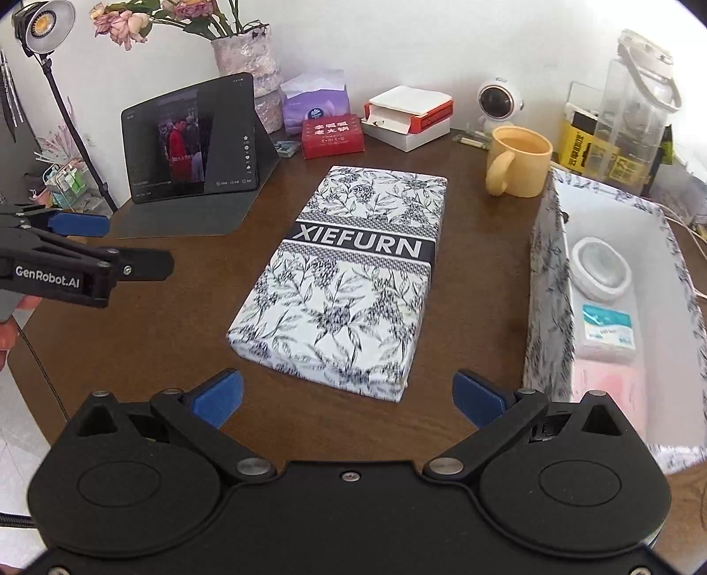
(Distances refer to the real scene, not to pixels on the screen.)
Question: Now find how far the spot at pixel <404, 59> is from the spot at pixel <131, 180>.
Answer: ~56.0 centimetres

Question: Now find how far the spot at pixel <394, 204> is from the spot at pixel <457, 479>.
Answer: ~33.5 centimetres

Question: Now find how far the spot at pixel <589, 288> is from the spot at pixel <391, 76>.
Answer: ~51.5 centimetres

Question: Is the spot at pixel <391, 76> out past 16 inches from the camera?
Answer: Yes

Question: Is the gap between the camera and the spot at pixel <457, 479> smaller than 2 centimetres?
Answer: No

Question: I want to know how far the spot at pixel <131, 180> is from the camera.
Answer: ~49.3 centimetres

